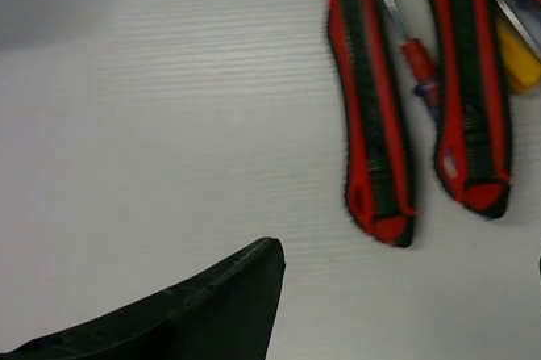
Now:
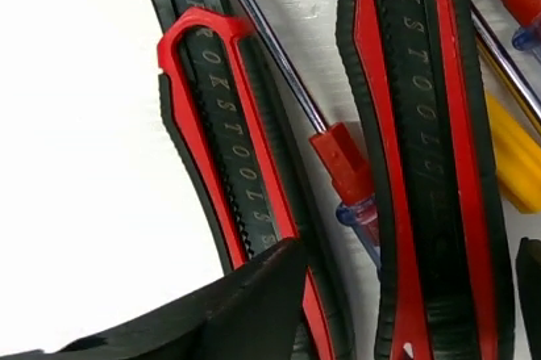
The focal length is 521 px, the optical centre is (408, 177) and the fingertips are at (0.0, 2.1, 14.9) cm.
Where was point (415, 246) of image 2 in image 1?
[458, 90]
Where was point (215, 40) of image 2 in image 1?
out of view
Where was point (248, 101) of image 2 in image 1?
[371, 24]
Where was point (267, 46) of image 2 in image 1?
[382, 0]
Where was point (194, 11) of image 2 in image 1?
out of view
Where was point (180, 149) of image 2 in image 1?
[331, 51]
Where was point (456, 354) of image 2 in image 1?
[479, 150]
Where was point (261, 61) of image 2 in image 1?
[379, 5]
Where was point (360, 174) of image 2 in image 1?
[427, 67]
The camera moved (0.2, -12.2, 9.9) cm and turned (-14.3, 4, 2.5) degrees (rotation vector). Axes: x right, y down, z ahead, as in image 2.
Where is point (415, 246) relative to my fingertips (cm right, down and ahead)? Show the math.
Match in image 1: (458, 90)
Lens distortion: small
With the camera's turn undone = (458, 90) rotated by (14.3, -4, -2.5) degrees = (417, -53)
Shift in y = -53 - 246 = -299 px
Pixels from centre = -53 - 177 = -230 px
Depth = (focal length * move down - pixels from centre * move ahead) / shift = (521 * (-12.2) - (-230) * 9.9) / (-299) = (-6356.2 - (-2277)) / (-299) = -4079.2 / (-299) = 13.6 cm
Right of the camera = (x - centre x) * depth / focal length = (415 - 408) * 13.6 / 521 = 0.2 cm
Down from the camera = (y - centre y) * depth / focal length = (246 - 177) * 13.6 / 521 = 1.8 cm
From the fingertips = (right, down, depth) - fingertips = (0.2, 1.8, 13.6) - (0.0, 2.1, 14.9) = (0.2, -0.3, -1.3) cm
Between the fingers? maybe
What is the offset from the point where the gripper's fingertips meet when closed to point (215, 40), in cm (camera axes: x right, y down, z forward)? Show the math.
Match in image 1: out of view, so can't triangulate
Depth: about 13.9 cm
Right of the camera = (x - centre x) * depth / focal length = (215 - 408) * 13.9 / 521 = -5.1 cm
Down from the camera = (y - centre y) * depth / focal length = (40 - 177) * 13.9 / 521 = -3.7 cm
From the fingertips = (right, down, depth) - fingertips = (-5.1, -3.7, 13.9) - (0.0, 2.1, 14.9) = (-5.1, -5.8, -1.0) cm
Between the fingers? no
